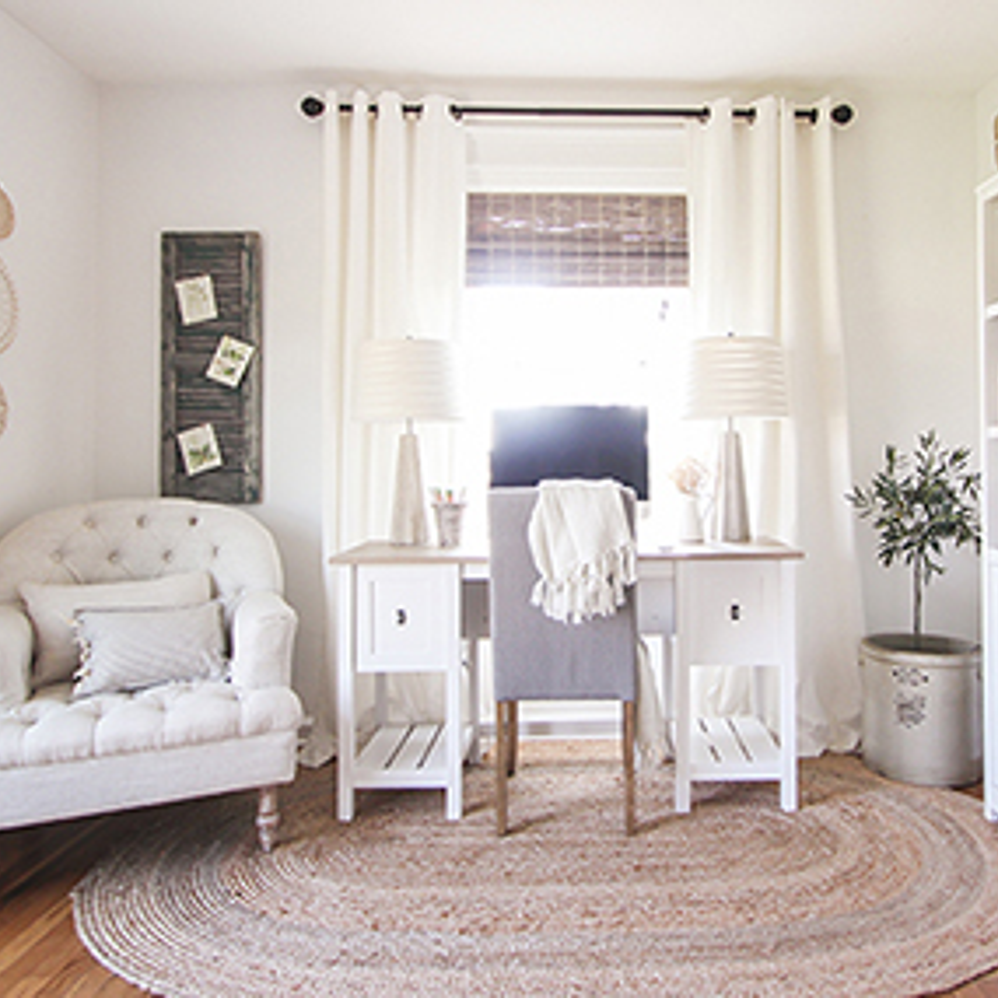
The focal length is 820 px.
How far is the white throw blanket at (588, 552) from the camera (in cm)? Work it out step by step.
Endpoints: (580, 480), (580, 624)
Real span ≈ 38.2 cm
Span in pixels = 624 - 480 = 144 px
Depth = focal length * real span / span in pixels = 820 * 38.2 / 144 = 217.5 cm
